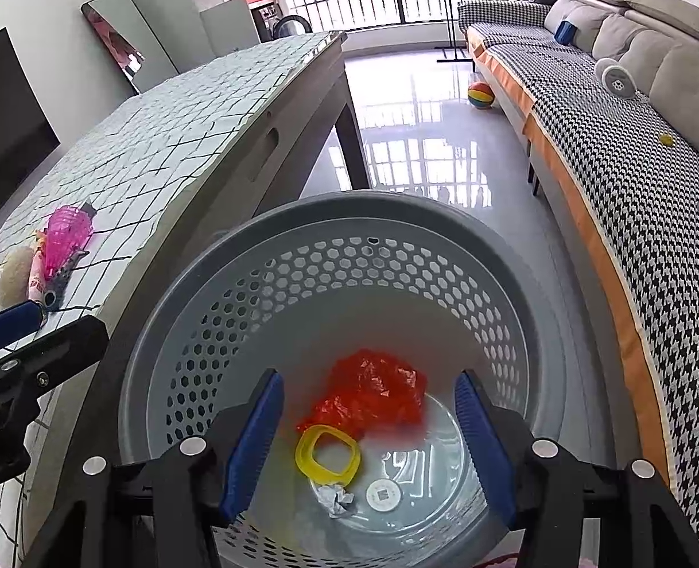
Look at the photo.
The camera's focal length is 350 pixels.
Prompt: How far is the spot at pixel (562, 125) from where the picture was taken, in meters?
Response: Around 0.752 m.

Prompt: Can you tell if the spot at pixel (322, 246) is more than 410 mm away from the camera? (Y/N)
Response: N

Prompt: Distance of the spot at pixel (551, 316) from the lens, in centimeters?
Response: 15.1 cm or so.

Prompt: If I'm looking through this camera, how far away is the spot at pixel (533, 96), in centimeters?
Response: 92.9 cm.

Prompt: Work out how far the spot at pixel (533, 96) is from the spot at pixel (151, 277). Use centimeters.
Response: Around 119.3 cm, point to point.

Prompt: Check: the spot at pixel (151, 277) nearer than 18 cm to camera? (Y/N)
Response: N

